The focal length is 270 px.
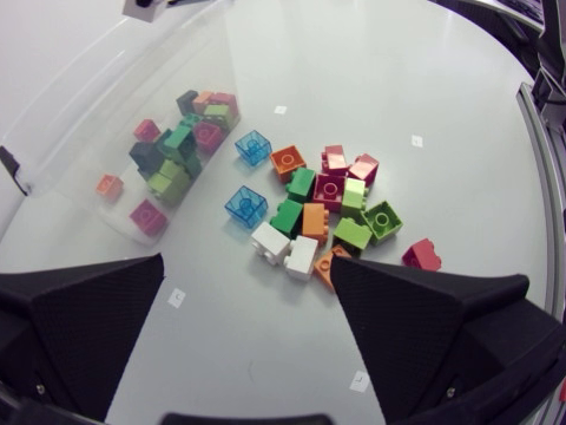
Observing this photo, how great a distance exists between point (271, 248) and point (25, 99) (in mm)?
567

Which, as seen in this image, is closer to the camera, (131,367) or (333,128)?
(131,367)

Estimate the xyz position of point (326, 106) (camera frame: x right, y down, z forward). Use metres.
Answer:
(0.064, -0.148, 0.356)

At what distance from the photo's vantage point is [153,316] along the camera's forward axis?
9.61 inches

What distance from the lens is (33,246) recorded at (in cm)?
30.6

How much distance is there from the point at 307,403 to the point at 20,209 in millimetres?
611

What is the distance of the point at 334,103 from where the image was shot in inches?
14.07

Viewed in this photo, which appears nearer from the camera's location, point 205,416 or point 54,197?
point 205,416

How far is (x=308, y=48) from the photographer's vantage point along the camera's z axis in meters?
0.441

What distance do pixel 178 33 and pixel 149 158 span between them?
4.74 inches

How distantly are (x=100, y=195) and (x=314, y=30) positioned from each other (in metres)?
0.534

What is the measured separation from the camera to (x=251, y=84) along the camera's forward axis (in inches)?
15.85

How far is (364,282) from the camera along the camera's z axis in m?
0.090

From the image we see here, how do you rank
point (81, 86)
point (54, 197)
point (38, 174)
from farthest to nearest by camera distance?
point (54, 197) → point (81, 86) → point (38, 174)

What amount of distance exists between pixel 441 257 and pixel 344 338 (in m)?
0.126

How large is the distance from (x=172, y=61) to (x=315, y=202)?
192 millimetres

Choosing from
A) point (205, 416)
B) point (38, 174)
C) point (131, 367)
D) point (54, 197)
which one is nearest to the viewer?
point (38, 174)

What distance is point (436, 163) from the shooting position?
0.955 ft

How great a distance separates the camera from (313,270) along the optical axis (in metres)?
0.252

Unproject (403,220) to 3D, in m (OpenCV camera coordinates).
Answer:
(0.129, 0.010, 0.265)

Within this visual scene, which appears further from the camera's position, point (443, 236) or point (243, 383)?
point (443, 236)

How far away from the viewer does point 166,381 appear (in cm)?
21.0

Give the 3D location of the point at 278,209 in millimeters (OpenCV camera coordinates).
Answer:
(-4, -3, 259)
